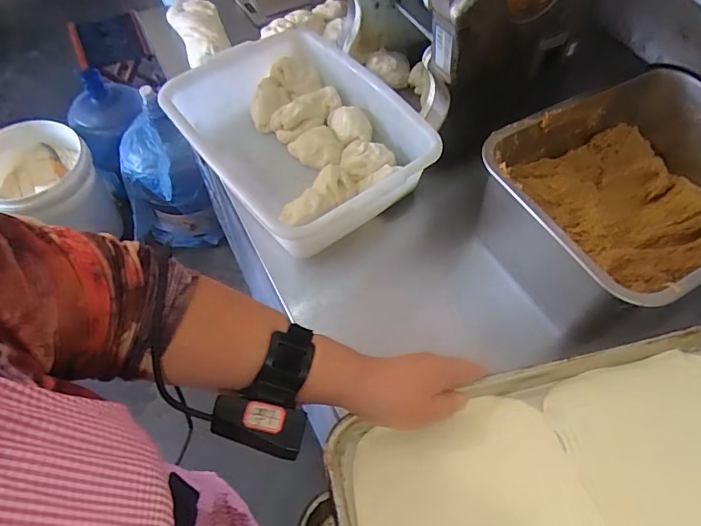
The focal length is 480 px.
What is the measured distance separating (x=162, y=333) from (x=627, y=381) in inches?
16.42

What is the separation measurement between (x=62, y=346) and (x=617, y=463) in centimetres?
44.0

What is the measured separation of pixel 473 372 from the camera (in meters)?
0.432

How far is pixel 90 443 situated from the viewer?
0.817 ft

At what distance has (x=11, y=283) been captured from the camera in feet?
0.824

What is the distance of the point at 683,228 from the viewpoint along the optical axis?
64.2 centimetres

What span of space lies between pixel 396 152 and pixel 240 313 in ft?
1.439

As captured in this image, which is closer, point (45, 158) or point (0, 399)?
point (0, 399)

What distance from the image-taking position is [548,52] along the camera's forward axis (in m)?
0.672

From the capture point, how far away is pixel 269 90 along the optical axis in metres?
0.782

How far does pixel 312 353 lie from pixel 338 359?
22 mm

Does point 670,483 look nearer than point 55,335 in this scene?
No

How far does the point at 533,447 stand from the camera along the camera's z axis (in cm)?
42.0

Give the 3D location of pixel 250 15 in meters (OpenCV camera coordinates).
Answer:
(-0.197, -0.486, 0.957)

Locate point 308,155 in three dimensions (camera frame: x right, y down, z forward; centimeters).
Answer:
(-6.4, -16.4, 73.7)

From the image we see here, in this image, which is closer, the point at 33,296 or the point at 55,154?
the point at 33,296

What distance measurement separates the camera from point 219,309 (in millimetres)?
366

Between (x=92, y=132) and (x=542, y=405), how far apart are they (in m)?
1.413

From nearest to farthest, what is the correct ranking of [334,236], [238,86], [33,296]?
[33,296] → [334,236] → [238,86]

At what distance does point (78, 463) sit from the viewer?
238 millimetres

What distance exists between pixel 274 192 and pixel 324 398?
41.0cm

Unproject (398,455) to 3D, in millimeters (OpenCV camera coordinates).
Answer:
(41, 166, 418)

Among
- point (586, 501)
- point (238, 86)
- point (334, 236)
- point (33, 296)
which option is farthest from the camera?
point (238, 86)
